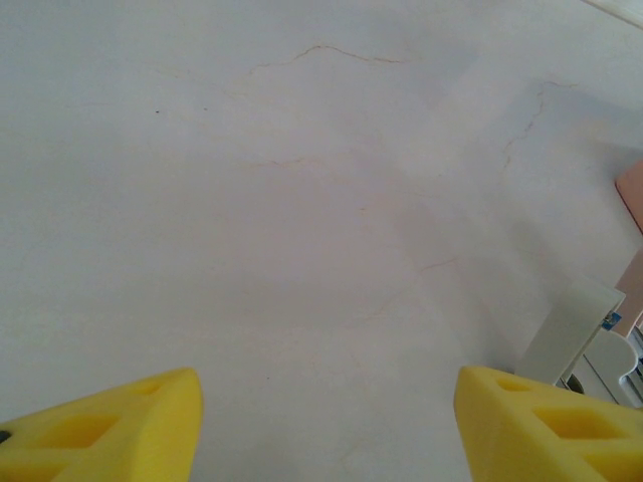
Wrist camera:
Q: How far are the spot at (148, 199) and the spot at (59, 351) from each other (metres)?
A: 0.068 metres
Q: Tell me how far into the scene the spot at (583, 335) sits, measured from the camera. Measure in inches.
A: 6.0 inches
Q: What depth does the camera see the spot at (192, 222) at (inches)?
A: 6.7 inches
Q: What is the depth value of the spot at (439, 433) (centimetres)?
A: 16.7 centimetres
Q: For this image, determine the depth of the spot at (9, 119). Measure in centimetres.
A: 16.3 centimetres
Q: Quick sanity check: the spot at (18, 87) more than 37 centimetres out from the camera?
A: No
